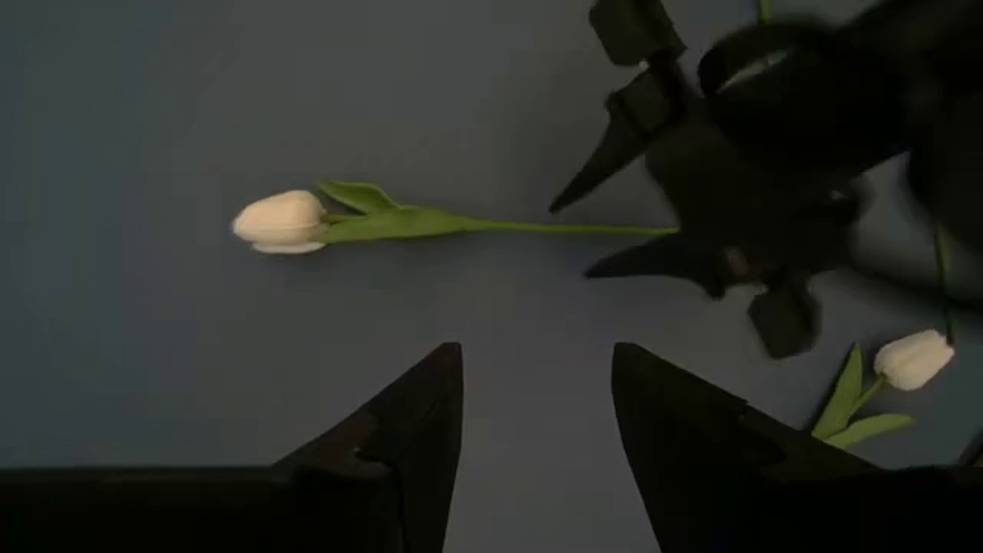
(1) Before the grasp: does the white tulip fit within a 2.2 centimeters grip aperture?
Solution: no
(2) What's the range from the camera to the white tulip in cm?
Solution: Roughly 25.8 centimeters from the viewpoint.
